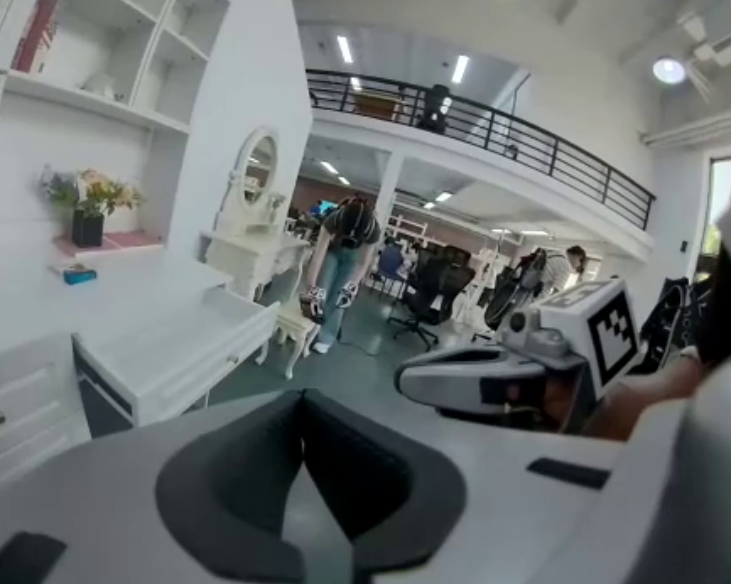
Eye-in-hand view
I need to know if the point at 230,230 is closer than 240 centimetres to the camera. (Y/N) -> Y
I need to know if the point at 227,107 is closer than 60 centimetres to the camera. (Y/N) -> N
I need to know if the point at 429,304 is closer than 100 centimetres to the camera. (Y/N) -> N
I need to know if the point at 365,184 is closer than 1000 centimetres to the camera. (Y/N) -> Y
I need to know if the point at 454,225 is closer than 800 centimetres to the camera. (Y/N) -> Y
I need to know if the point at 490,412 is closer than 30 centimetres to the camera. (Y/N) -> Y
